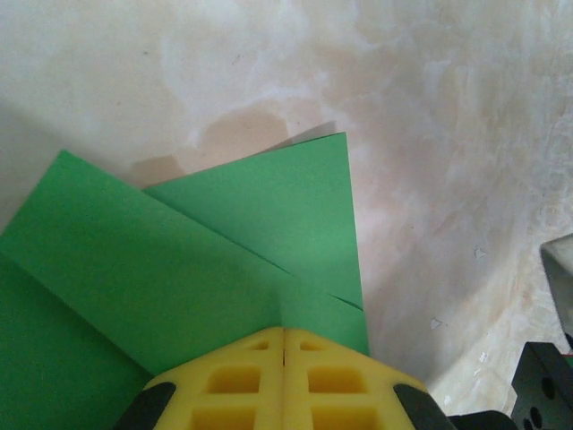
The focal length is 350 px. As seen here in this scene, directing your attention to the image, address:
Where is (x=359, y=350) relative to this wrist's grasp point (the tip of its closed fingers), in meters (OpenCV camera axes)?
(0.025, 0.010, 0.022)

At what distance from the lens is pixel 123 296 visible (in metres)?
0.064

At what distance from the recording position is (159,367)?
70 millimetres

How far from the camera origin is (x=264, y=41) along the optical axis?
8.1 centimetres

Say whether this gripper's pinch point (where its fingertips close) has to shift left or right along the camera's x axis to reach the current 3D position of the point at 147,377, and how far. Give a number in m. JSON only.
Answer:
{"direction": "left", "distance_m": 0.028}

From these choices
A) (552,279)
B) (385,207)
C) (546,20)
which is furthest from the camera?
(546,20)

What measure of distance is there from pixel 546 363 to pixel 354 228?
0.080m

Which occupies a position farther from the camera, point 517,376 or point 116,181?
point 517,376

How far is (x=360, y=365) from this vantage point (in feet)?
0.235

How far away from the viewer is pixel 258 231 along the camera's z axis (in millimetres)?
83

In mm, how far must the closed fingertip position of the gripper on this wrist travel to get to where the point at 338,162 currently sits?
52

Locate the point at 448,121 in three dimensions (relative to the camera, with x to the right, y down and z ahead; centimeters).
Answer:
(7.0, -4.0, 14.4)

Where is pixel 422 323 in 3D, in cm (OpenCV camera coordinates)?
(6.1, 4.6, 15.2)

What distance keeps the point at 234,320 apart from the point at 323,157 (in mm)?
48

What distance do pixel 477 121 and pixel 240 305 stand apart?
5.76 inches

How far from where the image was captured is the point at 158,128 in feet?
0.221

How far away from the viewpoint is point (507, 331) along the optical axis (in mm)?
241

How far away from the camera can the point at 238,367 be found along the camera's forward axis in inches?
2.86

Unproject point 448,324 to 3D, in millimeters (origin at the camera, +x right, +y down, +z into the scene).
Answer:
(83, 52, 172)

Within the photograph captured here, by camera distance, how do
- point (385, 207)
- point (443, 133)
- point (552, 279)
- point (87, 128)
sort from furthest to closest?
point (443, 133) > point (385, 207) > point (552, 279) > point (87, 128)

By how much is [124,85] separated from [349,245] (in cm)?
7.2

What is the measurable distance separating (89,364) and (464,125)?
162 millimetres

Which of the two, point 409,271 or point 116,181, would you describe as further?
point 409,271

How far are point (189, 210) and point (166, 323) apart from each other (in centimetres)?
2.3

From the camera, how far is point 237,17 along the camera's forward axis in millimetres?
75

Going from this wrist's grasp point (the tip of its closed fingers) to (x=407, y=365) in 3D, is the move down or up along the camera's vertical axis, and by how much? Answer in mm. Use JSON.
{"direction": "down", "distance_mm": 28}

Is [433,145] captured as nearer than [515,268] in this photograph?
Yes
